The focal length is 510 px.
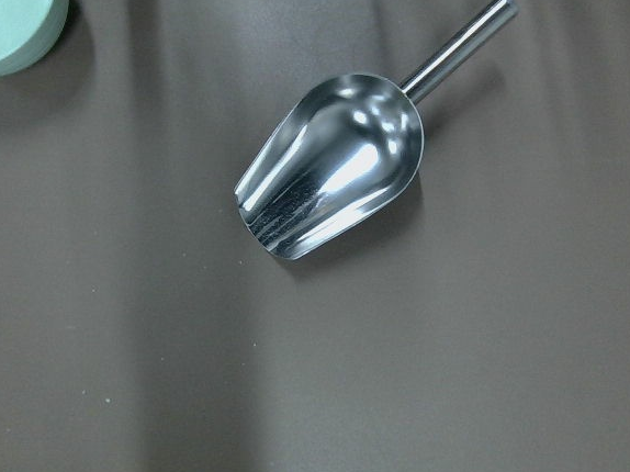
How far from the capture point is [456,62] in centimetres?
34.4

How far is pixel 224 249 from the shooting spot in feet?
1.264

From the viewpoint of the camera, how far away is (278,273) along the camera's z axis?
0.382m

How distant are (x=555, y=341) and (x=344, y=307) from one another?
15.5 centimetres

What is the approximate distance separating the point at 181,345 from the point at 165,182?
12.5cm

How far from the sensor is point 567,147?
38.3 cm

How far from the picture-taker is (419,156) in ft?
1.114

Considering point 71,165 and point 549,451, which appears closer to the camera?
point 549,451

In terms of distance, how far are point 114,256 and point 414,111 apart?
0.807 ft

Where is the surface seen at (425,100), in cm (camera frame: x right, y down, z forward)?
(8.5, -10.4, 39.1)

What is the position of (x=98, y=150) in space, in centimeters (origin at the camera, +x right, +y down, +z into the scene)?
(-17.0, -6.7, 39.7)

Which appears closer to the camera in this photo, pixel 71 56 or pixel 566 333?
pixel 566 333

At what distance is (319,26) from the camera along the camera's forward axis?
400 mm

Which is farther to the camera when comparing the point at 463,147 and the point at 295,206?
the point at 463,147

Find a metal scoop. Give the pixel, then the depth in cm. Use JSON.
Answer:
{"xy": [333, 187], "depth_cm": 35.8}

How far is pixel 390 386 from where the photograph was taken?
0.370m

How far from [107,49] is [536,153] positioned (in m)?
0.344

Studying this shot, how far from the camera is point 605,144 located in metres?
0.382
